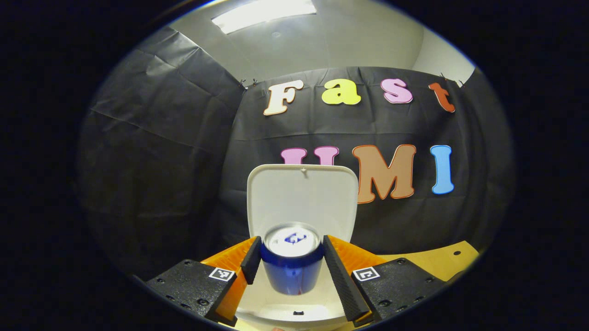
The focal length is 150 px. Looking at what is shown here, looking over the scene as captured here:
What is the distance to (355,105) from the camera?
652 mm

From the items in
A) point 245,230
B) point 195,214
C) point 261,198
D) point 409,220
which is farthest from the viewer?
point 245,230

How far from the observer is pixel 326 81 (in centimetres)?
74.1

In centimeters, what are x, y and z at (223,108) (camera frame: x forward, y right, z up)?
(75.9, -43.9, 41.4)

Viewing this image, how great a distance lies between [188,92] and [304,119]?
641 mm

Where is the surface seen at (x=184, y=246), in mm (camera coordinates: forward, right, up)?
(470, -556, -459)

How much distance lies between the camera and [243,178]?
2.587ft

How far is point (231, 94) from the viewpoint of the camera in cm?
79.8

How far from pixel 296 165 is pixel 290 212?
0.086m

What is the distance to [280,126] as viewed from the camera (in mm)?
787

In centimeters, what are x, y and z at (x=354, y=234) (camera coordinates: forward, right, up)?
(57.6, 28.3, -36.4)

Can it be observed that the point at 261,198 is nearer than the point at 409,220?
Yes

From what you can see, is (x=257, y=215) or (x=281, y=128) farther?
(x=281, y=128)

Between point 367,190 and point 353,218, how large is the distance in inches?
16.44

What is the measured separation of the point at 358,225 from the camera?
1.878ft

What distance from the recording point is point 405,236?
455 mm

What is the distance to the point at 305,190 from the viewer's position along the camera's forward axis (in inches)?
8.74

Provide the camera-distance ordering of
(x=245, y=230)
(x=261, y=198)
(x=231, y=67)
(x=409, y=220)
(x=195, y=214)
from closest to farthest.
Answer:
(x=261, y=198) → (x=409, y=220) → (x=195, y=214) → (x=245, y=230) → (x=231, y=67)

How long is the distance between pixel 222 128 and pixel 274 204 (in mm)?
765

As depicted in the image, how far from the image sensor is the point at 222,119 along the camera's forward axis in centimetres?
77.0

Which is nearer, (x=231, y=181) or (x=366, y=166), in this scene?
(x=366, y=166)

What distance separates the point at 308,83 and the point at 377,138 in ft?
1.871

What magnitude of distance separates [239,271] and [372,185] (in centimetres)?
63.0
